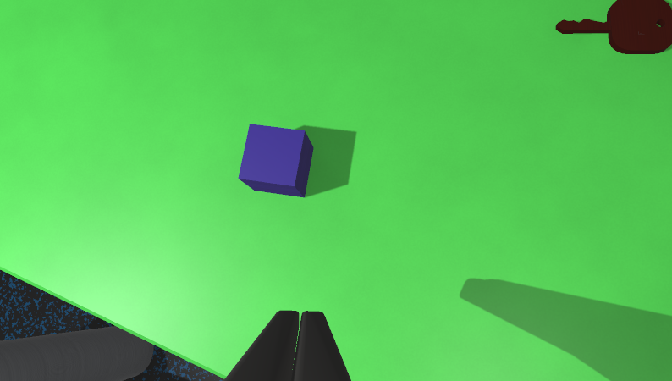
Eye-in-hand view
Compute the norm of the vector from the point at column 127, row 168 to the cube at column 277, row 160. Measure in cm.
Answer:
8.8 cm
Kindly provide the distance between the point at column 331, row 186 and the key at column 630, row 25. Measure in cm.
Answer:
16.1 cm
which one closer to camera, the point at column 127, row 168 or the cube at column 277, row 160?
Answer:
the cube at column 277, row 160
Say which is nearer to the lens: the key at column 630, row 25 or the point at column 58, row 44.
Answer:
the key at column 630, row 25
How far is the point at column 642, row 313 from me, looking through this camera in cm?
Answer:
20.0 cm
